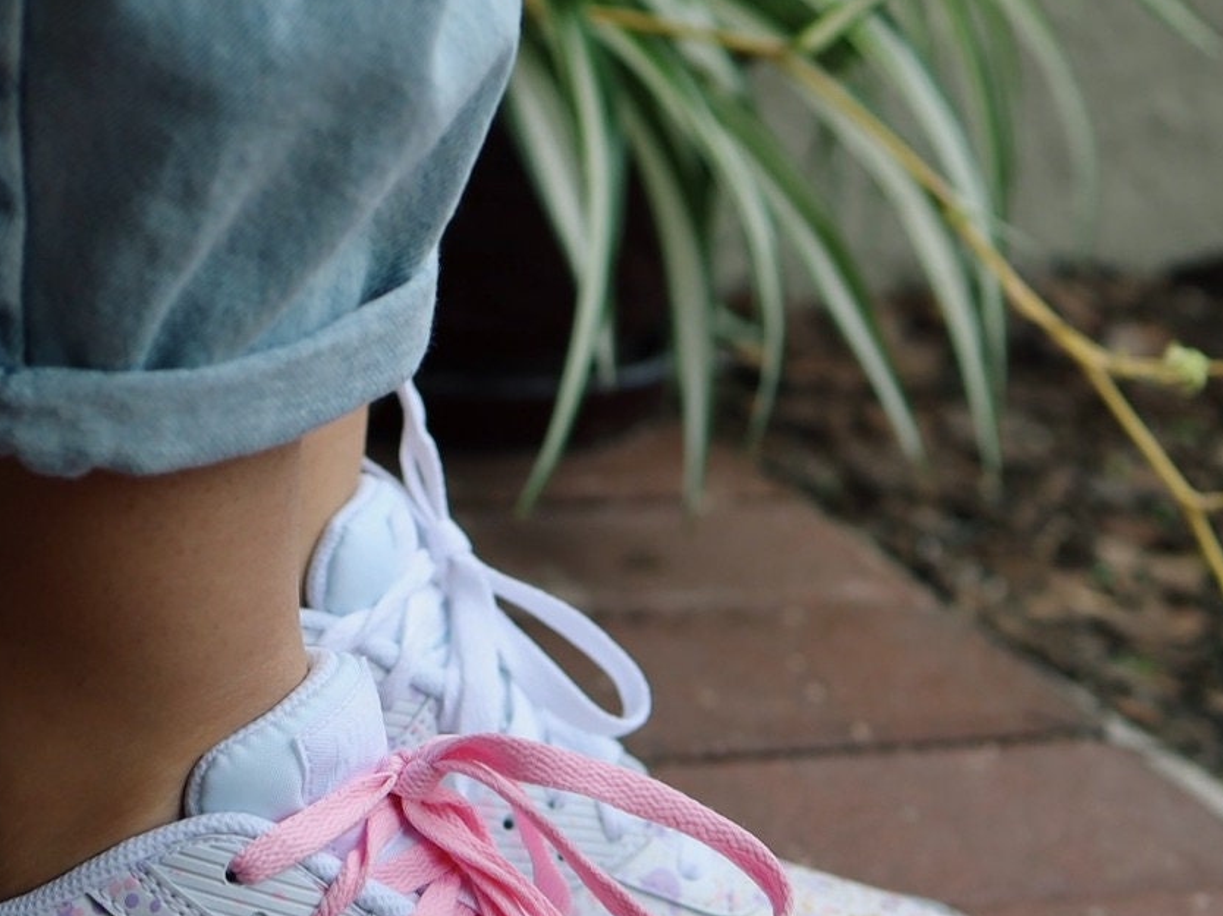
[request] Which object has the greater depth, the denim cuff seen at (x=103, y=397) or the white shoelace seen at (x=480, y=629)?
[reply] the white shoelace
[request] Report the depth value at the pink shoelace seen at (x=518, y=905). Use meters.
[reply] It's 0.83 meters away.
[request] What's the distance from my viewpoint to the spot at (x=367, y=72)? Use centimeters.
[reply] Approximately 72 centimeters.
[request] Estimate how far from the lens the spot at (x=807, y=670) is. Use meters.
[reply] It's about 1.23 meters away.
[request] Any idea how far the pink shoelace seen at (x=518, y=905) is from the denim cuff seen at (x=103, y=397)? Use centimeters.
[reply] 15 centimeters or so.
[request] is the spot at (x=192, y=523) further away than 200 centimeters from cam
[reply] no
